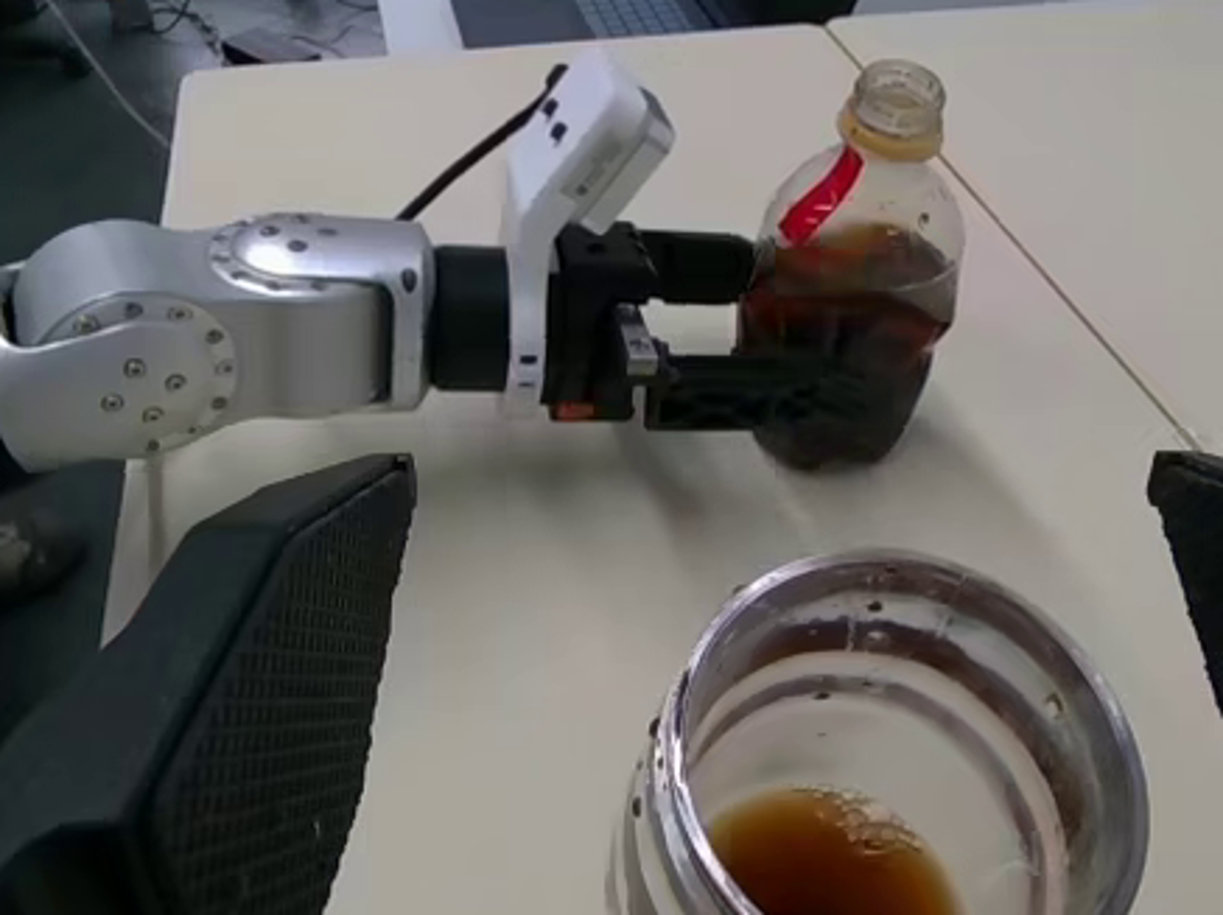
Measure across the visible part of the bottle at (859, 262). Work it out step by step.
Actual size ≈ 14.5 cm
Edges: (805, 467), (913, 64)
Size in the image = √((913 − 805)² + (467 − 64)²) = 417 px
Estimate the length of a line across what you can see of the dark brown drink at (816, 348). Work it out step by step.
Actual size ≈ 6.5 cm
Edges: (740, 348), (930, 348)
Size in the image = 930 − 740 = 190 px
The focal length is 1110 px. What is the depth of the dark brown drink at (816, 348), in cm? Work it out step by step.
Distance from the camera = focal length × actual size ÷ size in the image = 1110 × 6.5 ÷ 190 = 38.0 cm
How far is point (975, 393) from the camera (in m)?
0.445
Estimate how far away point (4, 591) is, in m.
1.183
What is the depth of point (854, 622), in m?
0.158
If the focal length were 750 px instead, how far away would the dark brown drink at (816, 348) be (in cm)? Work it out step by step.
Distance from the camera = focal length × actual size ÷ size in the image = 750 × 6.5 ÷ 190 = 25.7 cm
